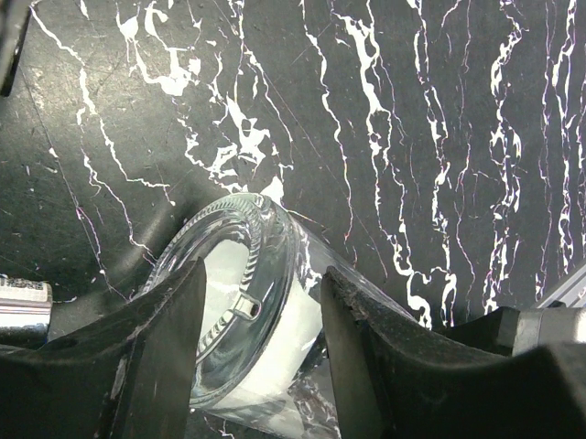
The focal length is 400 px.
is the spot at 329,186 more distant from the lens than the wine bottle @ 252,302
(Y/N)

Y

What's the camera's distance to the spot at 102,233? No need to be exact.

18 centimeters

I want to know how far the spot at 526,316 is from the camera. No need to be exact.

21 centimeters

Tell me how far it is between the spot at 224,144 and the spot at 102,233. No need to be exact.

8 centimeters

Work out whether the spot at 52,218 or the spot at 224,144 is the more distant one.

the spot at 224,144

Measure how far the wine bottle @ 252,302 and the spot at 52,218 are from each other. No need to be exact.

10 centimeters

